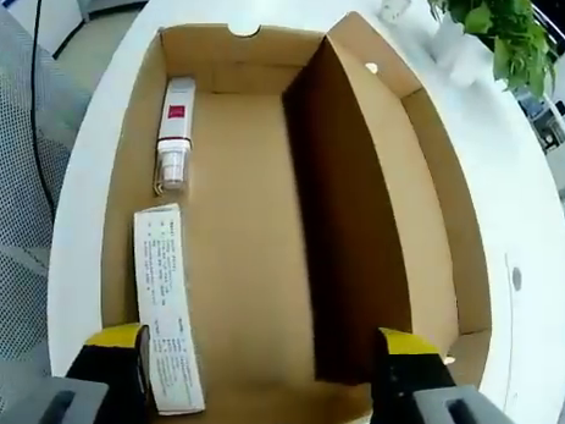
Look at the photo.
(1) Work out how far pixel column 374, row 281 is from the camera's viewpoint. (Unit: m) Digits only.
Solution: 0.155
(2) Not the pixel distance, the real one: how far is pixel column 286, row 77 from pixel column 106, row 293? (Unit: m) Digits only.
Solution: 0.248
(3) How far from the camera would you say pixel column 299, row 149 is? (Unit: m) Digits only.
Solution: 0.244
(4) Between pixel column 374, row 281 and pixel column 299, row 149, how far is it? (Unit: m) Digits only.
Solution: 0.144
